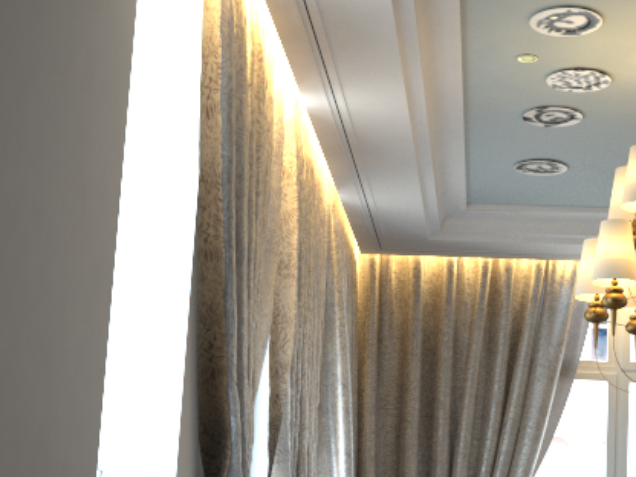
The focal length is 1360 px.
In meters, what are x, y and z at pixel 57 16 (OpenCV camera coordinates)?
(-0.87, -0.74, 4.59)

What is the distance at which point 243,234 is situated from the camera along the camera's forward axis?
705 centimetres

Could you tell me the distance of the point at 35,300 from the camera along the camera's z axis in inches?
174

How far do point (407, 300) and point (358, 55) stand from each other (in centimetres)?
535

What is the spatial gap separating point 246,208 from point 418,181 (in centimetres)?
370

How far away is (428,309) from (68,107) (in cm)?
878

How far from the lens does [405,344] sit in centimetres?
1296

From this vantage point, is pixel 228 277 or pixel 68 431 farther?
pixel 228 277

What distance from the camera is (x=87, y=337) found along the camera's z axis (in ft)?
16.4

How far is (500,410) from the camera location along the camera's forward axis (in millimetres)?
12665

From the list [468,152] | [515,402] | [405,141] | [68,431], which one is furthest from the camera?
[515,402]

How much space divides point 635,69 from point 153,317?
3785 mm

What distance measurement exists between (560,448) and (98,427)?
49.0 feet

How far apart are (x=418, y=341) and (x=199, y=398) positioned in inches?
244

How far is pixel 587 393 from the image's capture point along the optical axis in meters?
19.4

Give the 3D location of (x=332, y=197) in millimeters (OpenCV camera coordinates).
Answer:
(122, -335, 11408)

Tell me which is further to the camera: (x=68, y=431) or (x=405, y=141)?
(x=405, y=141)

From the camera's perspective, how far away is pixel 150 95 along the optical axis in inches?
274

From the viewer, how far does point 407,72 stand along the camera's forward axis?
8.41 m

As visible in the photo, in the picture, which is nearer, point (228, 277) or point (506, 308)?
point (228, 277)

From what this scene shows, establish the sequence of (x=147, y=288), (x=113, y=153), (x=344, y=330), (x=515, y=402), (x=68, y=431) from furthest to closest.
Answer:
(x=515, y=402) → (x=344, y=330) → (x=147, y=288) → (x=113, y=153) → (x=68, y=431)

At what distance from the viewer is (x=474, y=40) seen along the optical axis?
332 inches

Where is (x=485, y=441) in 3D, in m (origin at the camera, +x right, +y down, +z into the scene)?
(1.57, 1.90, 12.61)
